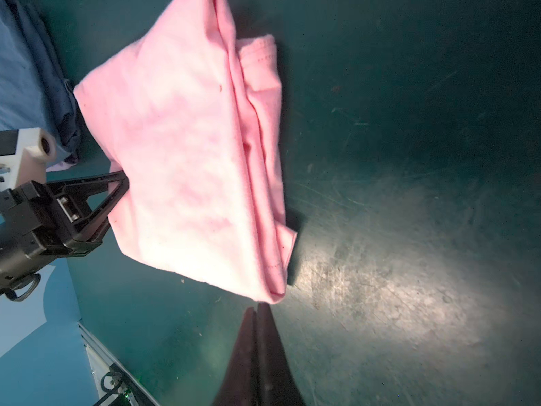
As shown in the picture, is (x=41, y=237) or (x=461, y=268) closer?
(x=461, y=268)

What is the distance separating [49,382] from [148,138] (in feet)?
2.50

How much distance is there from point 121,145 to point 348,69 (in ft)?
0.71

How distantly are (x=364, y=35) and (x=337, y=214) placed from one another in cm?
9.2

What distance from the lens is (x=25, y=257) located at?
0.608ft

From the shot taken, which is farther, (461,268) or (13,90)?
(13,90)

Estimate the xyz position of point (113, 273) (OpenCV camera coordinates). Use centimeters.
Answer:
(-26.8, 11.2, 37.3)

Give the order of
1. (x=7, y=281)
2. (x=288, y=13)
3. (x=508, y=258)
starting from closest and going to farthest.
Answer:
(x=508, y=258) < (x=288, y=13) < (x=7, y=281)

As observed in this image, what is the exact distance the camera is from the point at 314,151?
145mm

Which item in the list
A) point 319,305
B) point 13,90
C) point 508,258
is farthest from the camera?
point 13,90

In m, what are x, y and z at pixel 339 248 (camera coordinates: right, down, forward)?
(0.043, 0.027, 0.152)

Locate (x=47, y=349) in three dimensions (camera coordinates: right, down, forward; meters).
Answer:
(-0.569, 0.350, 0.551)

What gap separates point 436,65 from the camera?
107mm

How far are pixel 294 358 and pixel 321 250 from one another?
0.10m

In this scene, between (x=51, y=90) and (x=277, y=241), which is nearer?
(x=277, y=241)

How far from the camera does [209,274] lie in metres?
0.19

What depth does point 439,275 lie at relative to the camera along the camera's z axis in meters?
0.13

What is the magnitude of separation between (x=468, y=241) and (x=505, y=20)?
8.7cm

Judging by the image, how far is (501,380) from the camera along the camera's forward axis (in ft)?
0.41

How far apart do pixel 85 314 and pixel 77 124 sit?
0.46 meters

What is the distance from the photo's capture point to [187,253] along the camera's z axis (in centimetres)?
20.0

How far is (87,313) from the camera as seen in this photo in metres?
0.52

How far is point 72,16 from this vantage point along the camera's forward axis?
26.1 centimetres
